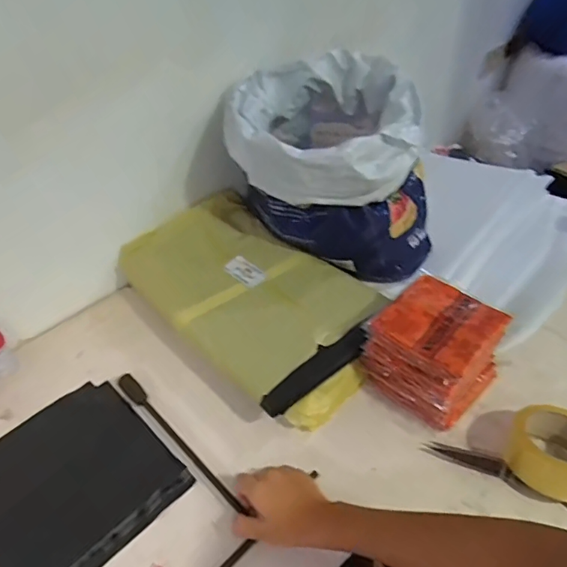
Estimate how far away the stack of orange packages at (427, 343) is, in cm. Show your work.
Opposite edges: (470, 296), (396, 402)
True size ≈ 17.4 cm
Apparent size = √((470 - 396)² + (402 - 296)²) = 129 px
Focal length ≈ 480 px
Depth = focal length × true size / apparent size = 480 × 17.4 / 129 = 64.7 cm
